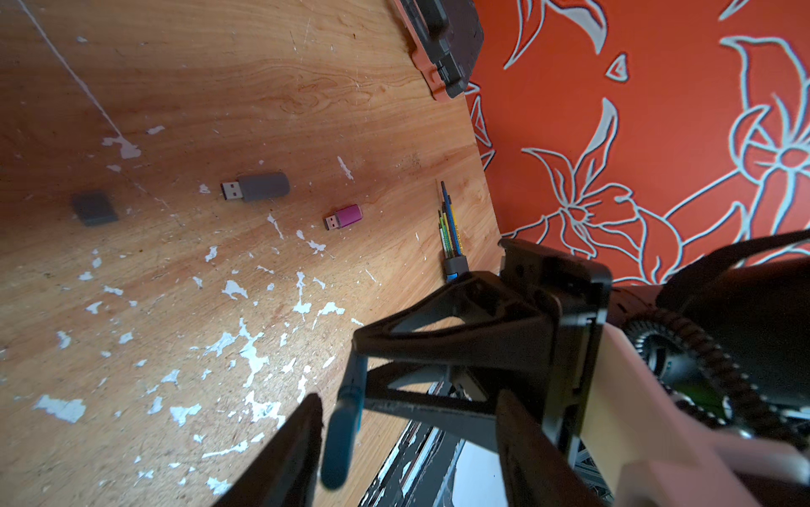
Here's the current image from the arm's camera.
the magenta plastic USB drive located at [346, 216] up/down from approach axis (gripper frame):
20 mm down.
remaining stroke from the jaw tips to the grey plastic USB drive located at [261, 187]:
163 mm.
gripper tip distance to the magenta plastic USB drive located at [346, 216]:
224 mm.
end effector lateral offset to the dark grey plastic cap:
177 mm left.
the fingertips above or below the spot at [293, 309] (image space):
Below.
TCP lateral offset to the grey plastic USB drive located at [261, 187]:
120 mm left.
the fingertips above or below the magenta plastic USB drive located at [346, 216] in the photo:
Below.
